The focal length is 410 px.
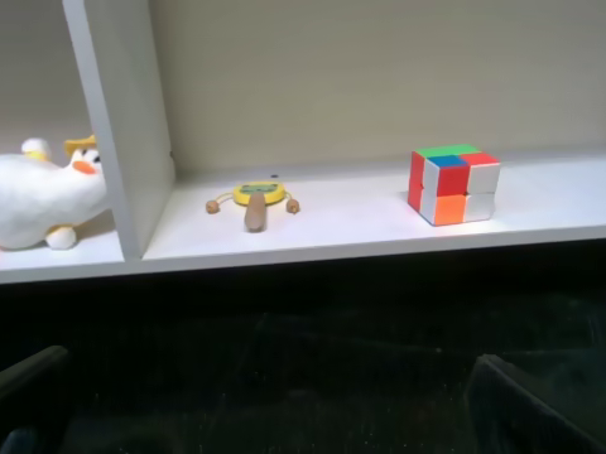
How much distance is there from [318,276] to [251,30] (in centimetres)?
25.4

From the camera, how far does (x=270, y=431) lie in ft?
0.90

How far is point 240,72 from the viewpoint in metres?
0.42

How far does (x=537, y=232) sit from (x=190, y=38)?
35.5 cm

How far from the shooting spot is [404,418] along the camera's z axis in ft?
0.92

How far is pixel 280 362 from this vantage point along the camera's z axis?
32.7 cm

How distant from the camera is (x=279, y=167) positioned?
477mm

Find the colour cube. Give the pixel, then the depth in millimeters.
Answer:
(451, 186), 329 millimeters

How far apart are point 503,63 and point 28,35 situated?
18.58 inches

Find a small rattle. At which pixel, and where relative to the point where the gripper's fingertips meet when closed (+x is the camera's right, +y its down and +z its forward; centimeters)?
(254,201), offset (-3.9, -5.6, 28.5)

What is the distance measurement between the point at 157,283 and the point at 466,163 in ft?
1.04

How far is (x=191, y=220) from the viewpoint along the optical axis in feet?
1.23

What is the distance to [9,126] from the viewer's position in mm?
391

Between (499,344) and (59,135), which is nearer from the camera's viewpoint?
(499,344)

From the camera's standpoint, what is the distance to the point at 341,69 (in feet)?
1.43

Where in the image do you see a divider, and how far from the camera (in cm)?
(116, 126), 27.6 cm

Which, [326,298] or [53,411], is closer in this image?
[53,411]

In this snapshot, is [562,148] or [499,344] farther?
[562,148]

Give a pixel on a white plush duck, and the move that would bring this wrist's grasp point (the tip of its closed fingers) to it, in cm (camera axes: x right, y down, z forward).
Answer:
(35,199), offset (-19.2, -5.2, 19.5)

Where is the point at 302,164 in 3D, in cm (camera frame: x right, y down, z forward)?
(-0.2, -7.2, 48.0)

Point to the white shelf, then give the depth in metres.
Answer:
[577,201], 0.385 metres

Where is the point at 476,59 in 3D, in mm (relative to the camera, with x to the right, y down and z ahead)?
(181, -175, 448)
